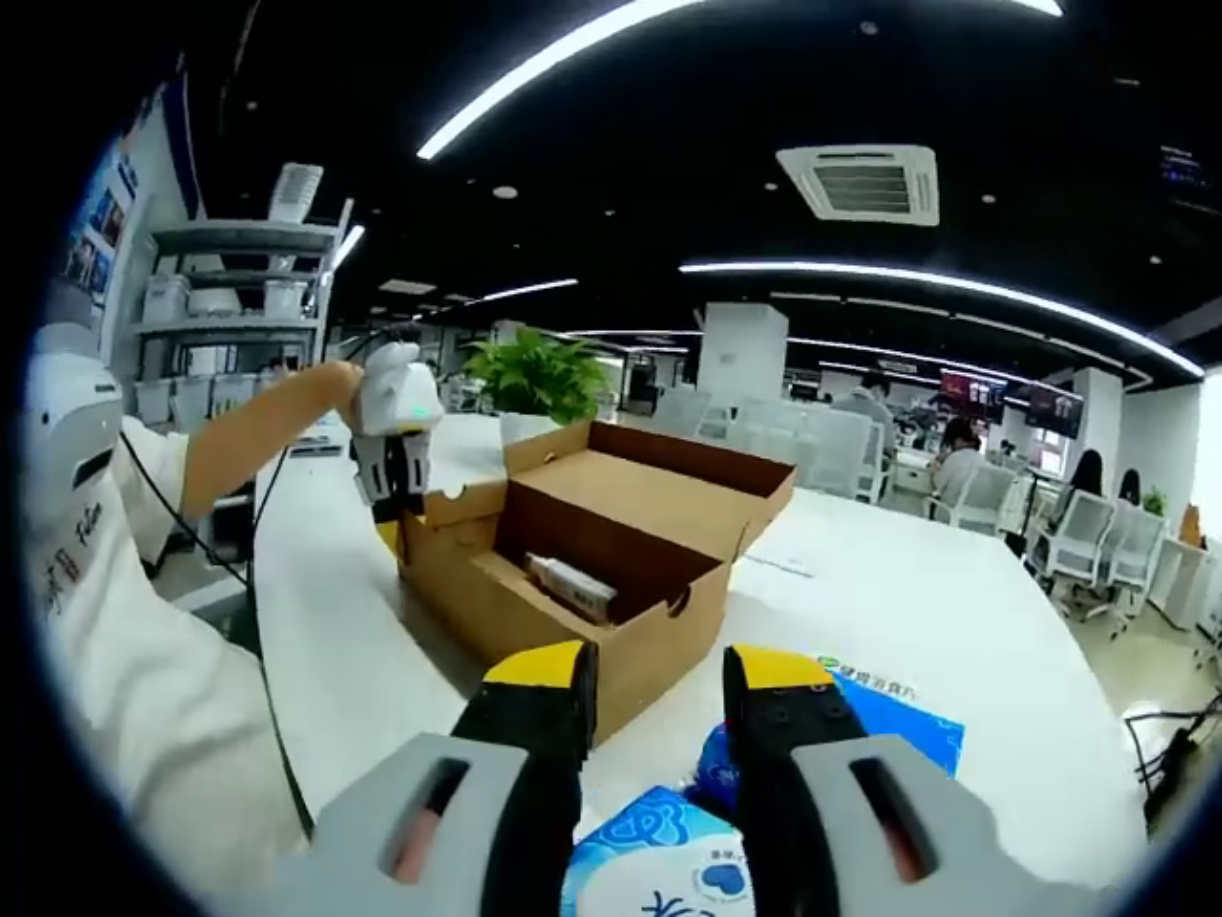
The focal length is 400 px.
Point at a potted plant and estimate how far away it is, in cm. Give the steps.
Position in the image: (545, 383)
Edges: (488, 396), (594, 359)
Apparent size = √((594 − 488)² + (396 − 359)²) = 112 px
Actual size ≈ 26.9 cm
Distance from the camera = focal length × actual size / apparent size = 400 × 26.9 / 112 = 96.1 cm
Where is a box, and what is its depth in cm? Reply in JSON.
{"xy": [652, 514], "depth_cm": 38.4}
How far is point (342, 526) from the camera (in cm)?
44.1
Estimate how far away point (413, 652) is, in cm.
25.7
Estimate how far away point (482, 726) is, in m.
0.061
